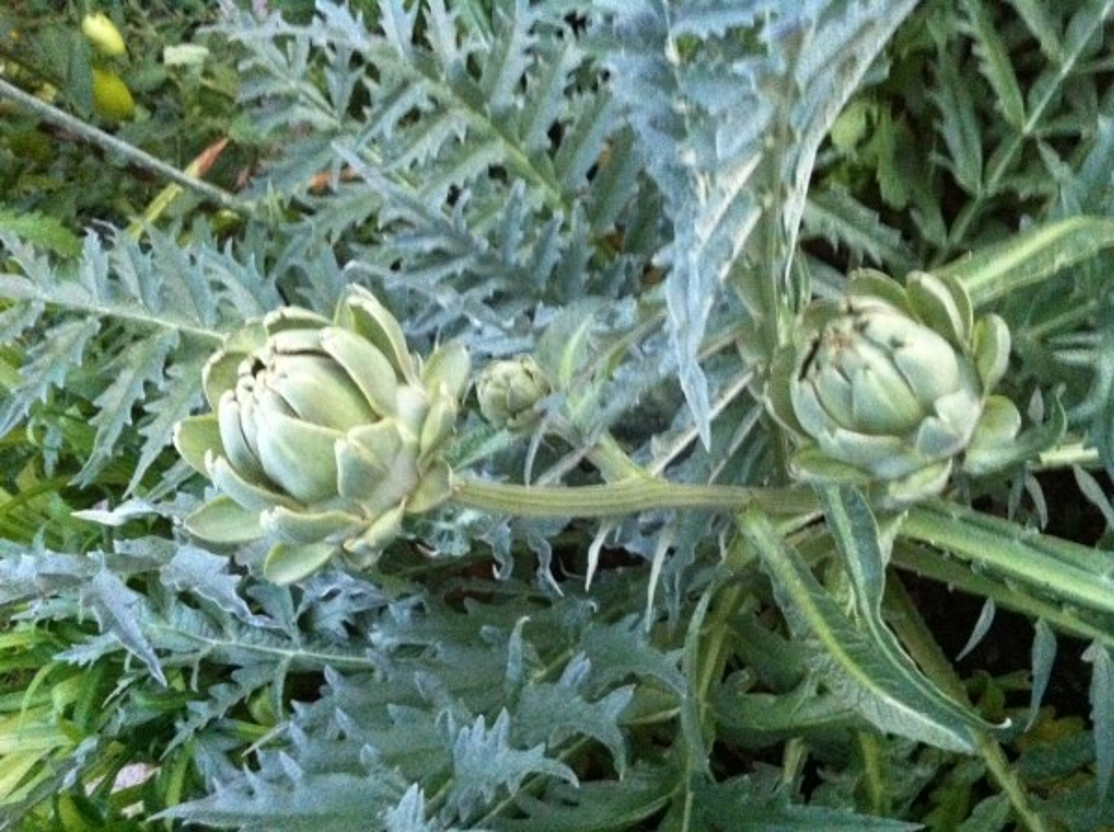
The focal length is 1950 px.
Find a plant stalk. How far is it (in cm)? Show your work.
Pixel: (624, 496)
Edge pixels: (453, 496), (817, 504)
Span in the image = √((817 - 453)² + (504 - 496)²) = 364 px
Physical span ≈ 12.9 cm
Depth = focal length × physical span / span in the image = 1950 × 12.9 / 364 = 69.1 cm
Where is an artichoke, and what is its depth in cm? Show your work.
Pixel: (320, 433)
Edge pixels: (201, 537), (457, 344)
Span in the image = √((457 - 201)² + (537 - 344)²) = 321 px
Physical span ≈ 10.4 cm
Depth = focal length × physical span / span in the image = 1950 × 10.4 / 321 = 63.2 cm
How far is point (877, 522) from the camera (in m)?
0.678
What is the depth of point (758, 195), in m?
0.635
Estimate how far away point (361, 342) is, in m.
0.634
